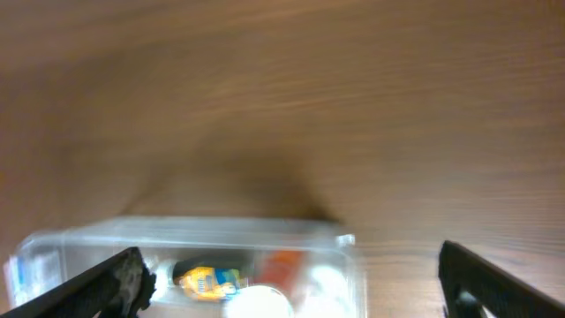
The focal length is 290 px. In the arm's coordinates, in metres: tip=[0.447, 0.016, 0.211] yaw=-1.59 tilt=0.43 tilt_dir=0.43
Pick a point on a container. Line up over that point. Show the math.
Container: pixel (56, 255)
Where the gripper would land: (321, 182)
Gap right in the image ≈ -0.358 m
Gap up in the image ≈ -0.113 m
Image right, in the arm's axes = (cos(yaw), sin(yaw)) = (cos(-1.59), sin(-1.59)) = (-0.019, -1.000)
Image up, in the arm's axes = (-sin(yaw), cos(yaw)) = (1.000, -0.019)
Move = gap right * image right + gap up * image up = -0.358 * (-0.019, -1.000) + (-0.113) * (1.000, -0.019) = (-0.106, 0.360) m
Target = tip + move = (0.447, 0.016) + (-0.106, 0.360) = (0.341, 0.376) m
Length of the move = sqrt((-0.106)^2 + 0.360^2) = 0.375 m
Lined up to begin with (within 0.02 m)? 0.375 >= 0.02, so no
